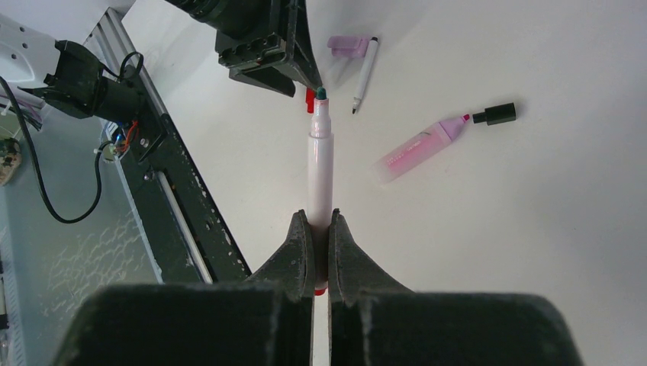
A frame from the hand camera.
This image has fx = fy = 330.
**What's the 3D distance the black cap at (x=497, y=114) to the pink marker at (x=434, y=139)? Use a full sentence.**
The distance from the black cap at (x=497, y=114) to the pink marker at (x=434, y=139) is 5.5 cm.

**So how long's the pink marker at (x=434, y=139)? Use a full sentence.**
The actual length of the pink marker at (x=434, y=139) is close to 9.9 cm.

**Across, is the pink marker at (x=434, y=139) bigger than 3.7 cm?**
No.

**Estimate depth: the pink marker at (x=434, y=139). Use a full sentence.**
Looking through the camera, the pink marker at (x=434, y=139) is about 29.9 cm away.

